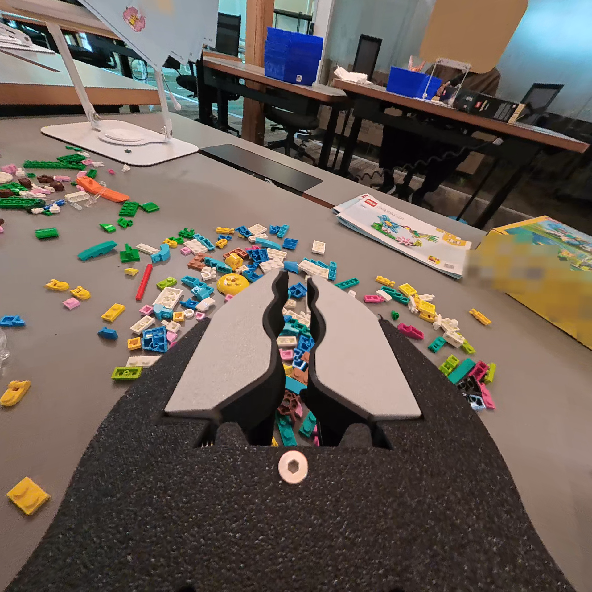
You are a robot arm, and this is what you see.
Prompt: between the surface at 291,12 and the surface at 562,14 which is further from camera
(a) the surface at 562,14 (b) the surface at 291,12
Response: b

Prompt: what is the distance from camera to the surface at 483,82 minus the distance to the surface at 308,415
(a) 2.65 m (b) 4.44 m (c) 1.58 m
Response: c

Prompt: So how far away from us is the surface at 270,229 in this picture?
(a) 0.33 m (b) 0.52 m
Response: a

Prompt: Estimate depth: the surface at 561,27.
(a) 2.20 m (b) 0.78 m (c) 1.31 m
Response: a

